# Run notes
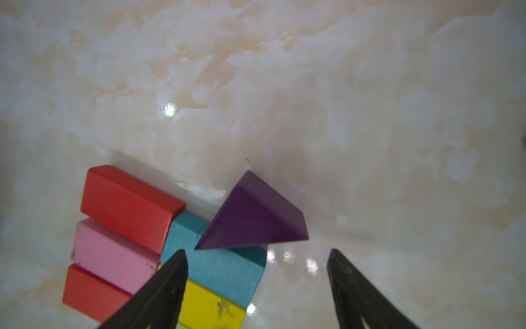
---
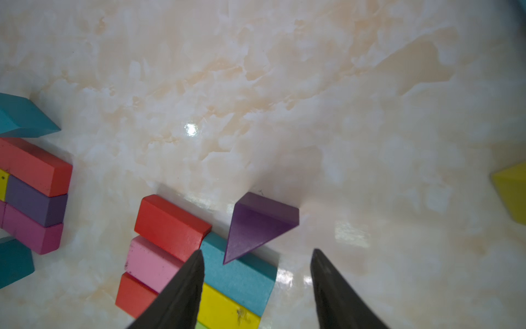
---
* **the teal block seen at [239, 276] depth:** 13.5 centimeters
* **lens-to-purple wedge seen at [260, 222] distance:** 11.5 centimeters
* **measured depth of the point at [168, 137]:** 16.2 centimeters
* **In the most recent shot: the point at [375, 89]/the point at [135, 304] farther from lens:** The point at [135, 304]
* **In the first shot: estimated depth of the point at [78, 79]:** 12.4 centimeters
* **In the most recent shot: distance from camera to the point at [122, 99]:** 17.1 centimeters
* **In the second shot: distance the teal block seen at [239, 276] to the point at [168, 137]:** 12.1 centimeters
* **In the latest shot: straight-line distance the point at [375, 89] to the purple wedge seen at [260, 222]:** 11.2 centimeters
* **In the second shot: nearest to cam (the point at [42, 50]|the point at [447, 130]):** The point at [447, 130]
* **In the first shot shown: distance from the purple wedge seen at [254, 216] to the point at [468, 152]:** 11.9 centimeters
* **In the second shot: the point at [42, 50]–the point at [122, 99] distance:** 11.5 centimeters
